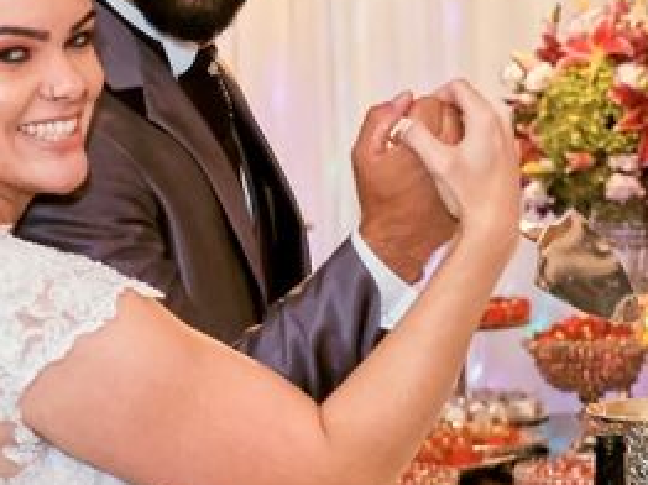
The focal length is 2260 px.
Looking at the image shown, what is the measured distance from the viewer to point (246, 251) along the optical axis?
2.87 metres

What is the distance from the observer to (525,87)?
183 inches

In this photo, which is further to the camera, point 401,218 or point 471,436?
point 471,436

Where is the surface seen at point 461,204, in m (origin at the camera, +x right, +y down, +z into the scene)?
(0.14, -0.04, 2.28)

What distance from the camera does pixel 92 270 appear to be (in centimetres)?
224

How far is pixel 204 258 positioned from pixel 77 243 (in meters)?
0.18

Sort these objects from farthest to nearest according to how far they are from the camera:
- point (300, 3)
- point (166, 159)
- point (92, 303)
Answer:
1. point (300, 3)
2. point (166, 159)
3. point (92, 303)

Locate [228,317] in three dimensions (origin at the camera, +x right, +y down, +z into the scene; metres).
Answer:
(-0.12, 0.09, 2.79)

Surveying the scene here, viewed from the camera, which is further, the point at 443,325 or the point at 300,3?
the point at 300,3

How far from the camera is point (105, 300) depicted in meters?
2.19

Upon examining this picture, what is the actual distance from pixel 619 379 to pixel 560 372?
12cm

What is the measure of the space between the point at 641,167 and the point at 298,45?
6.57 ft

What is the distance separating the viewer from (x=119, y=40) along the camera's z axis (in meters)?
2.93

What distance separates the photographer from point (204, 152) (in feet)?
9.43

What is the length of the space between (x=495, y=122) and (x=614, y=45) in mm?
2315

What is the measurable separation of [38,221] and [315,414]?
0.65m

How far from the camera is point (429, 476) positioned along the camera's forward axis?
4073 mm

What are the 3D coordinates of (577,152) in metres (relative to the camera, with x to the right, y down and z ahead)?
(0.51, -0.18, 4.54)

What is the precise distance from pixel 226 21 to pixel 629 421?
775 millimetres

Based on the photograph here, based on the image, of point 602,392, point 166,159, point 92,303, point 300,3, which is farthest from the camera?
point 300,3

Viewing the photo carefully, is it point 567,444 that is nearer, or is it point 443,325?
point 443,325

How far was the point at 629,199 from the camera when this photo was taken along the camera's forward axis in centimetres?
453

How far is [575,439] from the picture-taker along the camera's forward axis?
4.74m
